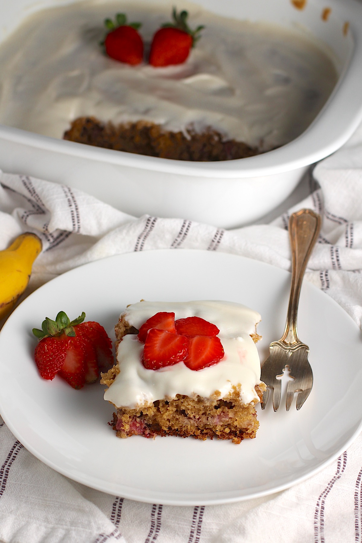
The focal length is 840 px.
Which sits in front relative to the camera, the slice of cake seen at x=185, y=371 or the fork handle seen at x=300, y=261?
The slice of cake is the nearer one.
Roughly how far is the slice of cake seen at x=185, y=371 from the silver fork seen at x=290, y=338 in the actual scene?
8.3 cm
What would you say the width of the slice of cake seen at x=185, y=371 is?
Looks like 7.8 cm.
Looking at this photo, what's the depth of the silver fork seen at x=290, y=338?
46.9 cm from the camera.
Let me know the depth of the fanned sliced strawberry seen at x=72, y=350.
Around 44.1 cm.
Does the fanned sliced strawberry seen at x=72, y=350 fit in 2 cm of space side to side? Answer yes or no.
no
